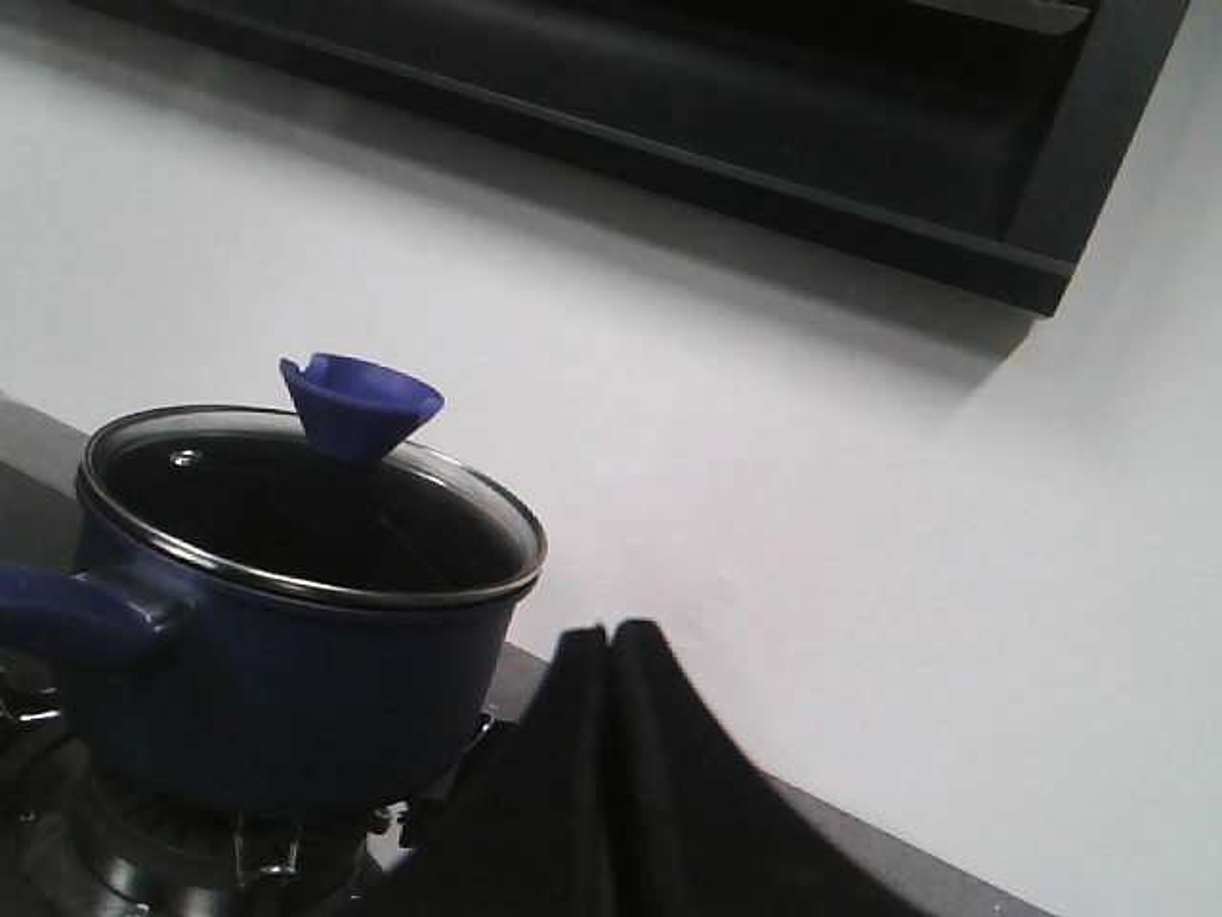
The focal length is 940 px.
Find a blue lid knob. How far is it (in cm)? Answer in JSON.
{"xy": [359, 402], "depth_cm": 33.9}
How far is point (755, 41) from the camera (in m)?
0.51
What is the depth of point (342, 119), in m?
0.62
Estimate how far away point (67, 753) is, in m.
0.39
